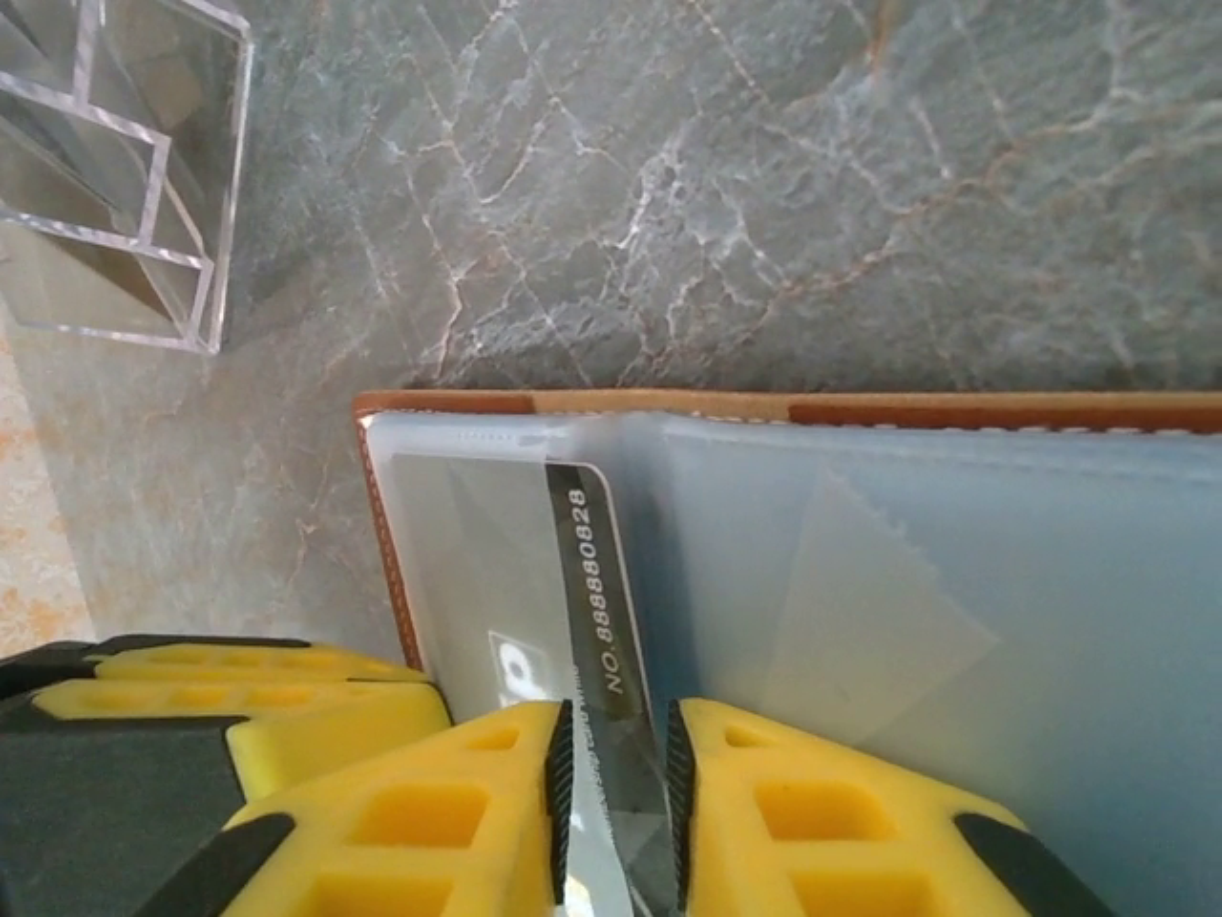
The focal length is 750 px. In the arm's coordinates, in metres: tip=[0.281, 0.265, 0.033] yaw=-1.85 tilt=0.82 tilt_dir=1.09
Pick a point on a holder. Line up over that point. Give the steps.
Holder: pixel (575, 402)
Where the gripper would land: (641, 720)
Gap right in the image ≈ -0.024 m
Gap up in the image ≈ 0.036 m
Image right, in the arm's axes = (cos(yaw), sin(yaw)) = (cos(-1.85), sin(-1.85)) = (-0.276, -0.961)
Image up, in the arm's axes = (-sin(yaw), cos(yaw)) = (0.961, -0.276)
Move = gap right × image right + gap up × image up = -0.024 × (-0.276, -0.961) + 0.036 × (0.961, -0.276) = (0.041, 0.013) m
Target = tip + move = (0.281, 0.265) + (0.041, 0.013) = (0.322, 0.278) m
Distance to move = √(0.041² + 0.013²) = 0.043 m
Lined up before the move (within 0.02 m)? 0.043 ≥ 0.02, so no
